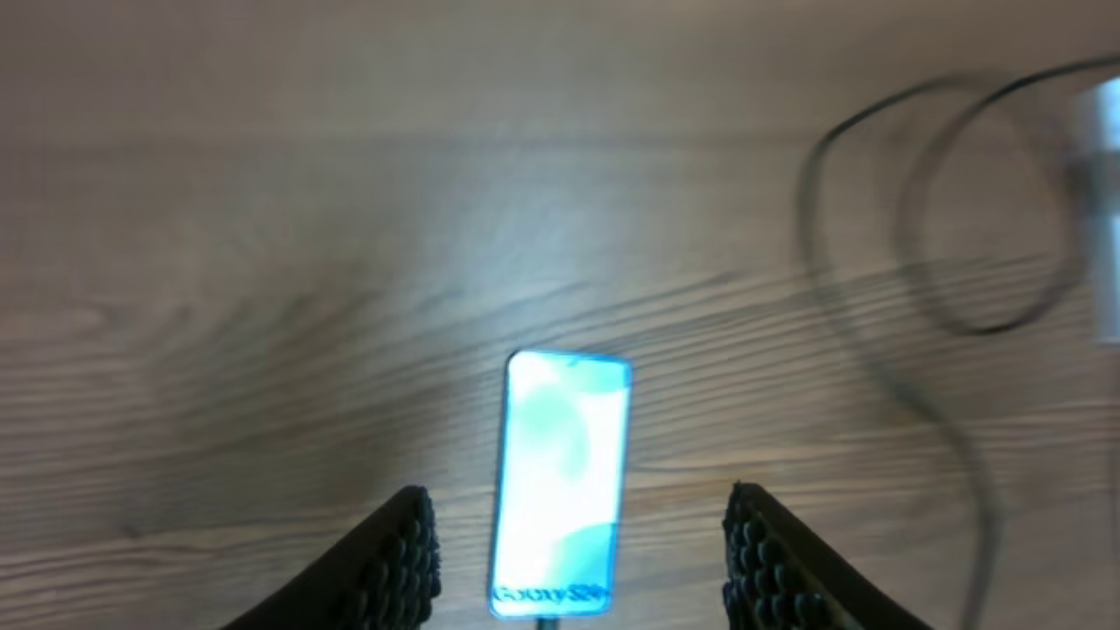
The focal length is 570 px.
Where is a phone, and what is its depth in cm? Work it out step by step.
Pixel: (566, 387)
Opposite edges: (499, 482), (620, 491)
Span in pixels = sqrt((620 - 499)**2 + (491 - 482)**2) = 121 px
Actual span ~ 7.5 cm
Depth = focal length * actual span / span in pixels = 570 * 7.5 / 121 = 35.3 cm
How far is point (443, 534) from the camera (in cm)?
33.5
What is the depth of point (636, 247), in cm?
36.3
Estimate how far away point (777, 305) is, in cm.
38.6
